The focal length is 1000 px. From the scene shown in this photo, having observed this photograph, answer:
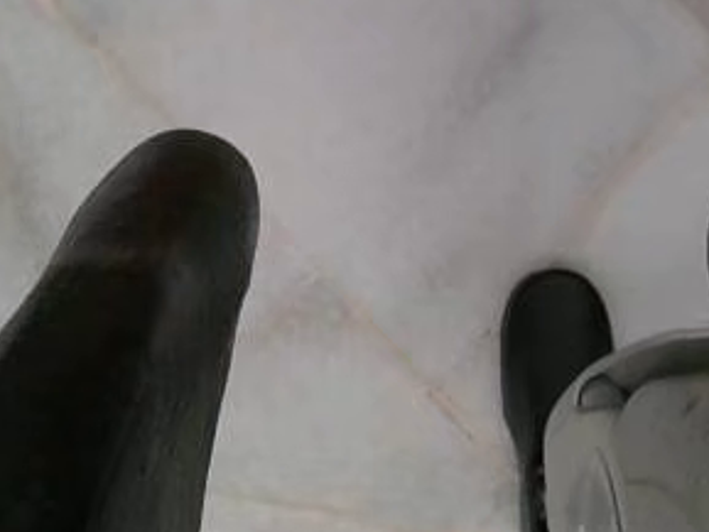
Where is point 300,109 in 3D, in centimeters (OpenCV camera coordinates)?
(-3.5, -10.3, 65.1)

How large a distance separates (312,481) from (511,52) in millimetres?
307

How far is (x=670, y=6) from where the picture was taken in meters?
0.627

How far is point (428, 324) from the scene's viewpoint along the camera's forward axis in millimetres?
649

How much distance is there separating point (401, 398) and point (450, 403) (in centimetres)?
3.2

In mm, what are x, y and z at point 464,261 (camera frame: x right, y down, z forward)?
(71, -4, 645)

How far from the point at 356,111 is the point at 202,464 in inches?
22.27

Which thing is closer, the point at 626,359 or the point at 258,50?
the point at 626,359

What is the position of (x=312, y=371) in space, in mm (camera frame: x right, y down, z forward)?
(-27, 67, 657)

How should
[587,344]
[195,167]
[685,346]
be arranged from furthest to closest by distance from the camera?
[587,344] → [685,346] → [195,167]

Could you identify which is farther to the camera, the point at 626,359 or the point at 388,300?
the point at 388,300

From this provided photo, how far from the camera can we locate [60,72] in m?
0.666

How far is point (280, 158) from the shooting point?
65.3cm

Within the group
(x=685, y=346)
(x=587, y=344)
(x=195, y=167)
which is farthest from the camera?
(x=587, y=344)

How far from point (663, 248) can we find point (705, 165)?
2.40 inches

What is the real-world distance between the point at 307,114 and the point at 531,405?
0.234m

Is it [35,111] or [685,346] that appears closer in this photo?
[685,346]

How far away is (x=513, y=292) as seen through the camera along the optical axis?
641 millimetres

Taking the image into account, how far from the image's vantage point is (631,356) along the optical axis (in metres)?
0.321

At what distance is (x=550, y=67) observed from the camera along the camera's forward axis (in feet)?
2.082

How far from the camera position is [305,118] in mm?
651

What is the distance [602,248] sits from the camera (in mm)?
636
